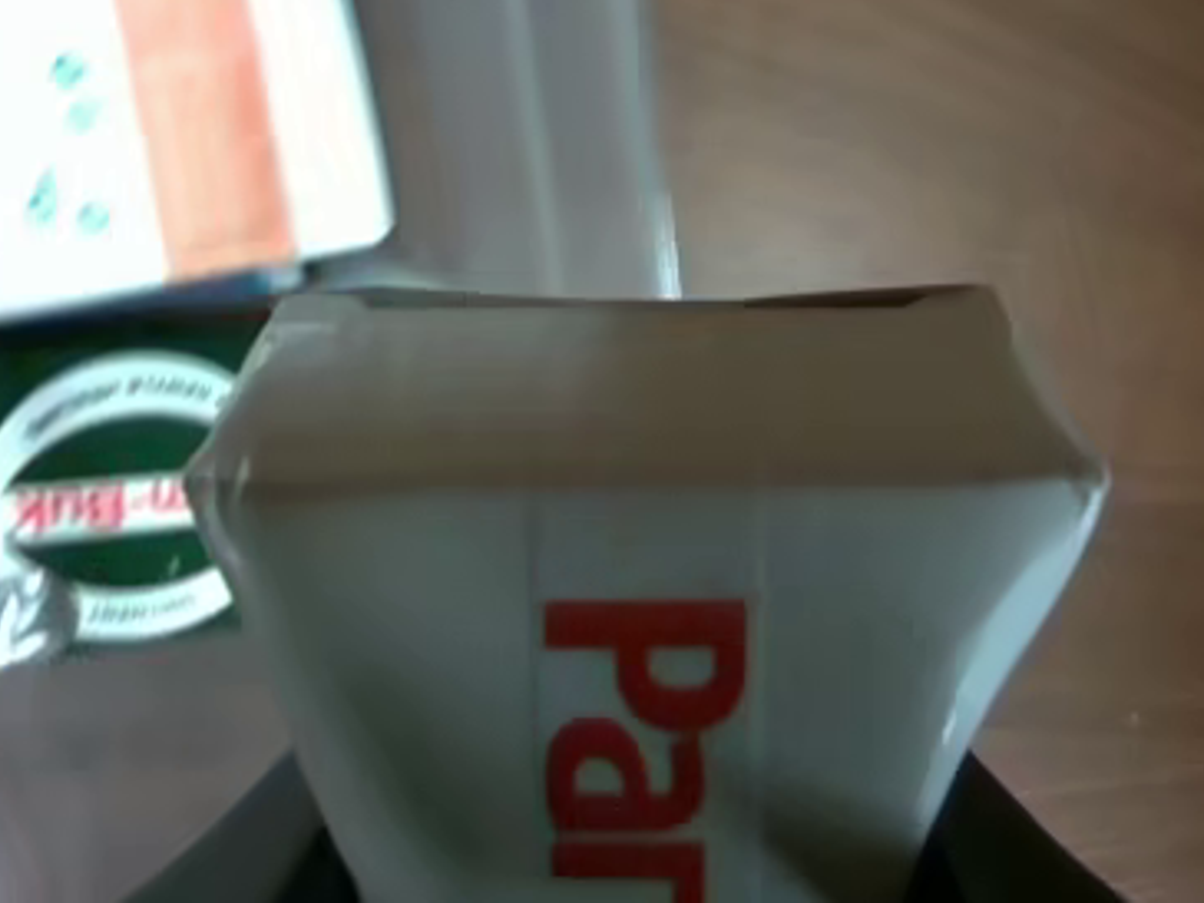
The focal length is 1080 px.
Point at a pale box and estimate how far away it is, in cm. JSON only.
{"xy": [640, 577], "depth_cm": 5.7}
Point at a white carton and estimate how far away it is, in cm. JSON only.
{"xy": [14, 11], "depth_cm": 13.5}
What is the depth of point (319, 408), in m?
0.061
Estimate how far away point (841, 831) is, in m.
0.063
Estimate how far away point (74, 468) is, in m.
0.196
